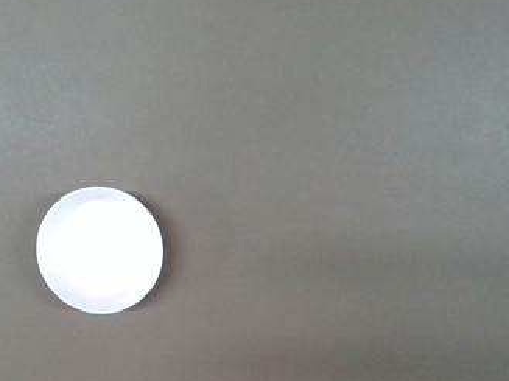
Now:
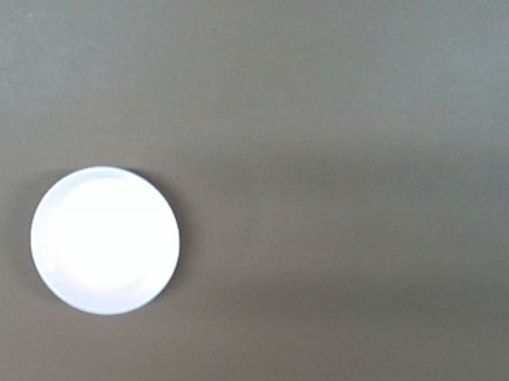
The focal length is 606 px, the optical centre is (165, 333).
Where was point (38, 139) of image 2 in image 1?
[46, 165]
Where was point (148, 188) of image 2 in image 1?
[139, 207]
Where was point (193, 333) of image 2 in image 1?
[178, 337]
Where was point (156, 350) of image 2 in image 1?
[145, 352]
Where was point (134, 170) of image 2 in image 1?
[127, 191]
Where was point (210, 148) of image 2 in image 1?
[192, 174]
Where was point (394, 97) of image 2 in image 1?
[348, 132]
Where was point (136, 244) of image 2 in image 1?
[127, 256]
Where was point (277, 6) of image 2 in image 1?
[247, 58]
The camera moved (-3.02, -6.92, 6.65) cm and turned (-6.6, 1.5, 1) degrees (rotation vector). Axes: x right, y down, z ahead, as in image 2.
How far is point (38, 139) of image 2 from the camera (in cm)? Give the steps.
Same point in image 1: (46, 165)
Lens distortion: small
Without the rotation = (46, 165) rotated by (6.6, -1.5, -1) degrees = (21, 88)
Shift in y = 88 - 139 = -51 px
Pixels from centre = 88 - 333 = -245 px
Depth = (focal length * move down - pixels from centre * move ahead) / shift = (606 * (-6.92) - (-245) * 6.65) / (-51) = (-4193.52 - (-1629.25)) / (-51) = -2564.27 / (-51) = 50.3 cm
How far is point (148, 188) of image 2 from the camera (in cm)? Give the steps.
Same point in image 1: (139, 207)
Lens distortion: small
Without the rotation = (139, 207) rotated by (6.6, -1.5, -1) degrees = (119, 132)
Shift in y = 132 - 188 = -56 px
Pixels from centre = 132 - 333 = -201 px
Depth = (focal length * move down - pixels from centre * move ahead) / shift = (606 * (-6.92) - (-201) * 6.65) / (-56) = (-4193.52 - (-1336.65)) / (-56) = -2856.87 / (-56) = 51.0 cm
